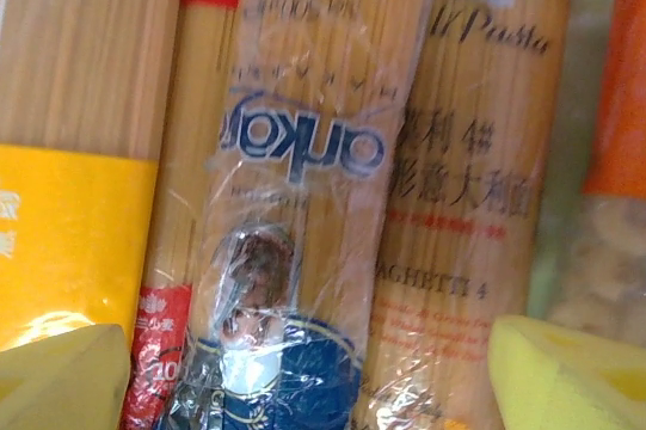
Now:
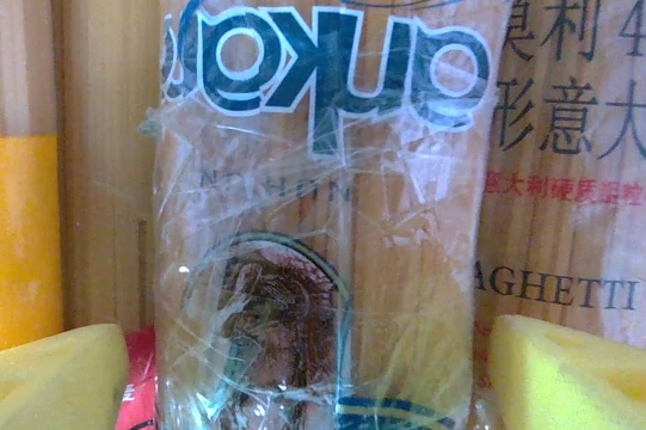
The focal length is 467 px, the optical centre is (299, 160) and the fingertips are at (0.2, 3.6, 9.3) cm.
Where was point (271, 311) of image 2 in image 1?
[258, 264]
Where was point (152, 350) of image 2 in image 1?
[188, 299]
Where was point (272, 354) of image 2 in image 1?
[256, 288]
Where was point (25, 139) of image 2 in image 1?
[144, 161]
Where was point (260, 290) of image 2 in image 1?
[254, 252]
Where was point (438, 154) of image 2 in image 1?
[352, 190]
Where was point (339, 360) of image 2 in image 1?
[291, 293]
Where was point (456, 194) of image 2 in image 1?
[361, 212]
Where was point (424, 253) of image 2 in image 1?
[341, 241]
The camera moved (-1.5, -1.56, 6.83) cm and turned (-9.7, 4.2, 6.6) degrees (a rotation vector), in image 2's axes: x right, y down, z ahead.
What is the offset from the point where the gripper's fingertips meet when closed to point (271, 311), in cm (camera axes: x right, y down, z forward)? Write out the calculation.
Match in image 1: (258, 264)
Lens distortion: small
Without the rotation = (258, 264) rotated by (9.7, -4.2, -6.6) degrees = (232, 190)
Disparity in y = 190 - 311 = -121 px
Pixels from centre = 190 - 160 = 30 px
Depth = (focal length * move down - pixels from centre * move ahead) / disparity = (467 * (-1.56) - 30 * 6.83) / (-121) = (-728.52 - 204.9) / (-121) = -933.42 / (-121) = 7.7 cm
Right of the camera = (x - centre x) * depth / focal length = (271 - 299) * 7.7 / 467 = -0.5 cm
Down from the camera = (y - centre y) * depth / focal length = (311 - 160) * 7.7 / 467 = 2.5 cm
Offset = (right, down, depth) - fingertips = (-0.5, 2.5, 7.7) - (0.2, 3.6, 9.3) = (-0.7, -1.1, -1.6) cm
Would the fingertips close on that exact spot? maybe
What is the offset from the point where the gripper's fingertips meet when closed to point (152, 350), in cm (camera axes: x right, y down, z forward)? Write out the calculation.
Match in image 1: (188, 299)
Lens distortion: small
Without the rotation = (188, 299) rotated by (9.7, -4.2, -6.6) degrees = (168, 232)
Disparity in y = 232 - 350 = -118 px
Pixels from centre = 232 - 160 = 72 px
Depth = (focal length * move down - pixels from centre * move ahead) / disparity = (467 * (-1.56) - 72 * 6.83) / (-118) = (-728.52 - 491.76) / (-118) = -1220.28 / (-118) = 10.3 cm
Right of the camera = (x - centre x) * depth / focal length = (152 - 299) * 10.3 / 467 = -3.2 cm
Down from the camera = (y - centre y) * depth / focal length = (350 - 160) * 10.3 / 467 = 4.2 cm
Offset = (right, down, depth) - fingertips = (-3.2, 4.2, 10.3) - (0.2, 3.6, 9.3) = (-3.4, 0.6, 1.0) cm
Would the fingertips close on that exact spot? maybe
